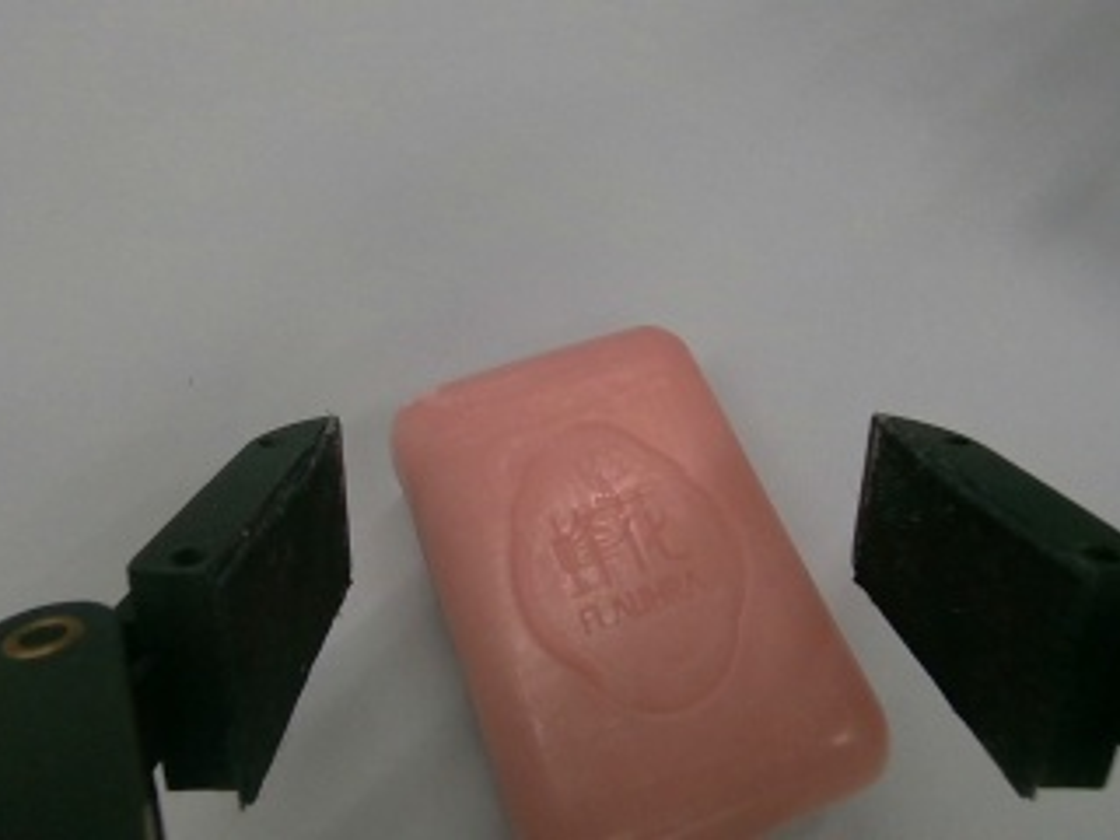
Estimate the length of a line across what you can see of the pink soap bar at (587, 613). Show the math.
Actual size ≈ 5.0 cm
Endpoints: (464, 653), (794, 547)
Size in pixels = √((794 − 464)² + (653 − 547)²) = 347 px
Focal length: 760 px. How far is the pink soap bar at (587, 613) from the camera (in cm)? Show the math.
Distance = focal length × actual size / size in pixels = 760 × 5.0 / 347 = 11.0 cm
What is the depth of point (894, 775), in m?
0.122
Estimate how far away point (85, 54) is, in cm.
19.8
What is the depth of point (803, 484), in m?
0.144
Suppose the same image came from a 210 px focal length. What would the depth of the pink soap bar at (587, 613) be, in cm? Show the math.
Distance = focal length × actual size / size in pixels = 210 × 5.0 / 347 = 3.0 cm
